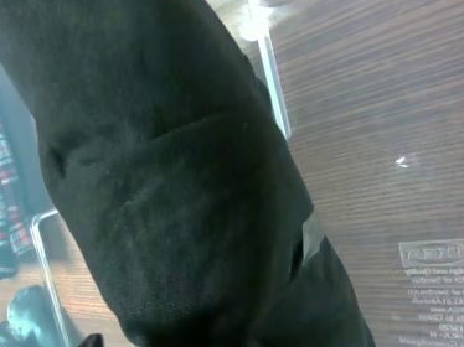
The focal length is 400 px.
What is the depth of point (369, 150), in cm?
16.8
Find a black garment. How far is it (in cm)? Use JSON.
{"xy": [176, 186], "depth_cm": 9.3}
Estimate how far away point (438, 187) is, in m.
0.155
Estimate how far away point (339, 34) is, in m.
0.166
